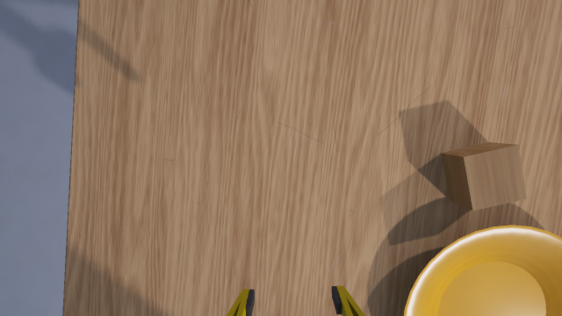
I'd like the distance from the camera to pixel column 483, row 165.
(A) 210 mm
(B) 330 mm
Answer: (A)
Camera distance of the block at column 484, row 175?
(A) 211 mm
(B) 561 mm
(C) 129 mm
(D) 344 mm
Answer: (A)
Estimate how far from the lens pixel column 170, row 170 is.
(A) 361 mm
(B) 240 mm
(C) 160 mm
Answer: (B)
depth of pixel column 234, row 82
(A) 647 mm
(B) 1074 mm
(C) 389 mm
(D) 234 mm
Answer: (D)
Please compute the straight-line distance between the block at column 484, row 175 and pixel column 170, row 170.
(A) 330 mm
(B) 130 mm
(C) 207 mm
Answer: (C)
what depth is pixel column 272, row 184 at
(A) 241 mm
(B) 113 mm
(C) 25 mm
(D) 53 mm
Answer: (A)
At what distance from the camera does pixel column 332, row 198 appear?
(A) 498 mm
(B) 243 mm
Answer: (B)
